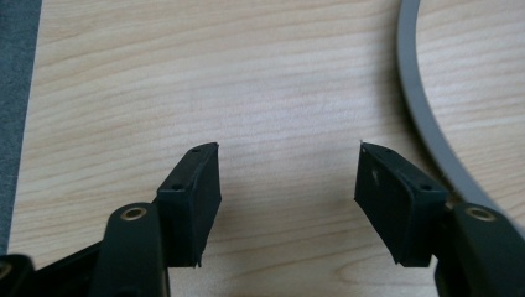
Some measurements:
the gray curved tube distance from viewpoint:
10 cm
